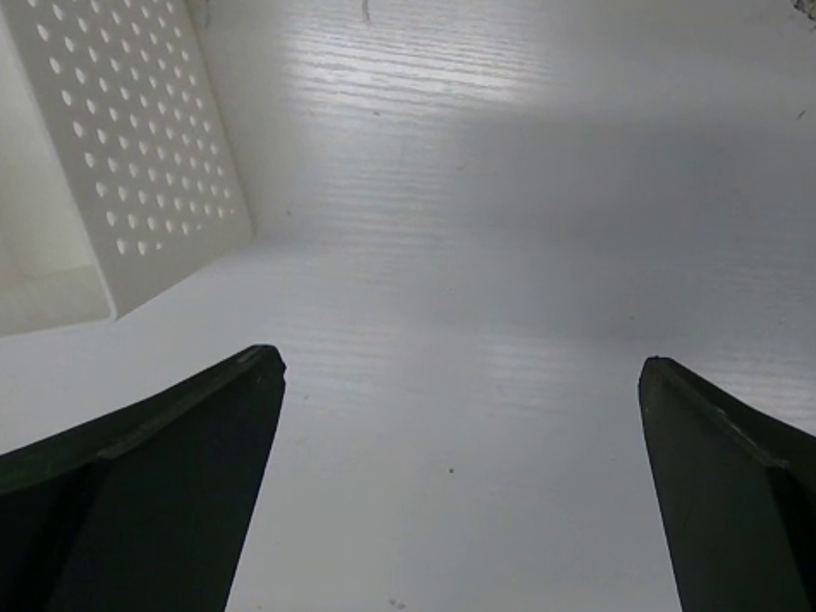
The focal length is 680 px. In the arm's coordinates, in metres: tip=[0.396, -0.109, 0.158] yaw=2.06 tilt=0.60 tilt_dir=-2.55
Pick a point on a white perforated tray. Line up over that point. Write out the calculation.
White perforated tray: pixel (124, 95)
Spot straight below the gripper: (497, 235)
Gap right in the image ~ -0.119 m
Gap up in the image ~ 0.058 m
Image right, in the arm's axes = (cos(yaw), sin(yaw)) = (cos(2.06), sin(2.06)) = (-0.470, 0.883)
Image up, in the arm's axes = (-sin(yaw), cos(yaw)) = (-0.883, -0.470)
Move = gap right * image right + gap up * image up = -0.119 * (-0.470, 0.883) + 0.058 * (-0.883, -0.470) = (0.005, -0.132) m
Goal = tip + move = (0.396, -0.109) + (0.005, -0.132) = (0.401, -0.241) m
Length of the move = sqrt(0.005**2 + (-0.132)**2) = 0.132 m
Lined up before moving (within 0.02 m)? 0.132 >= 0.02, so no
